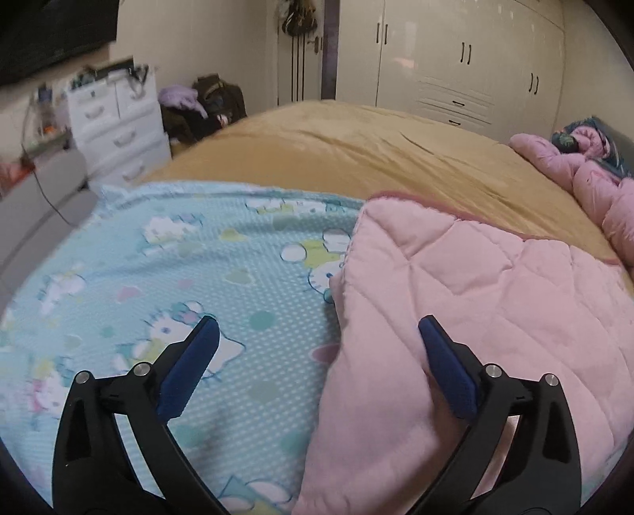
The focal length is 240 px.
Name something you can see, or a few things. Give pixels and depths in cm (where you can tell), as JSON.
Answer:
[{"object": "tan bed cover", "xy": [356, 150], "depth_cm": 55.3}, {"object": "dark bag", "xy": [214, 103], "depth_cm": 144.8}, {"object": "crumpled pink duvet", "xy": [594, 190]}, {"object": "light blue cartoon-print cloth", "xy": [178, 269], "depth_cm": 24.2}, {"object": "pink quilted garment", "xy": [475, 300]}]

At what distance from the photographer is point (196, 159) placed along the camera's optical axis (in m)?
0.493

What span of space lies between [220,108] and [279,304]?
71.07 inches

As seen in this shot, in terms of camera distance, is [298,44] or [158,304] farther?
[298,44]

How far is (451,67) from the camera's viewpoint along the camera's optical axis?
148.2 centimetres

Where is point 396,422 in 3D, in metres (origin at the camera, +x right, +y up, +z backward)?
(0.034, -0.072, -0.081)

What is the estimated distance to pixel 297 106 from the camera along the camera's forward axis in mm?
1059

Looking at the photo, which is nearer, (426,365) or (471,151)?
(426,365)

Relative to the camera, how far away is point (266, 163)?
18.39 inches

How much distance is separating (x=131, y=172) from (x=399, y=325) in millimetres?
1343

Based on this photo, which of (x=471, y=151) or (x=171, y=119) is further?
(x=171, y=119)

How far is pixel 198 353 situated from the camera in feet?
0.279

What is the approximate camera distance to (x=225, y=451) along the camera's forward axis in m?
0.122

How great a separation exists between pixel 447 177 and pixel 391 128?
1.526 feet

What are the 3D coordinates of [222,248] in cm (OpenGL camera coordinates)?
(-10.9, 0.6, -27.0)

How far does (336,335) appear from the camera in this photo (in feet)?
0.679

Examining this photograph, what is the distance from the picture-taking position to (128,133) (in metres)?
0.821

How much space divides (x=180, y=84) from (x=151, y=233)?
1.815m
